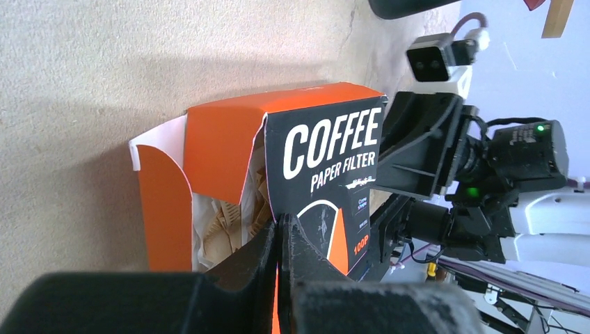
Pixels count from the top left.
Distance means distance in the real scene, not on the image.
Can you measure the point at (x=410, y=268) to the point at (x=568, y=195)? Reply in plain English.

About 344 millimetres, straight-line.

Could you tell me how far apart the point at (x=425, y=164) and the point at (x=83, y=257) really are? Reply in plain English.

About 256 millimetres, straight-line.

Between the point at (x=526, y=295) and the point at (x=83, y=257), which is at greater depth? Reply in plain English.

The more distant is the point at (x=526, y=295).

Estimate, in the real 3D scene, the distance from the point at (x=410, y=306) to the point at (x=522, y=225). Reply in plain English.

It comes to 413 millimetres.

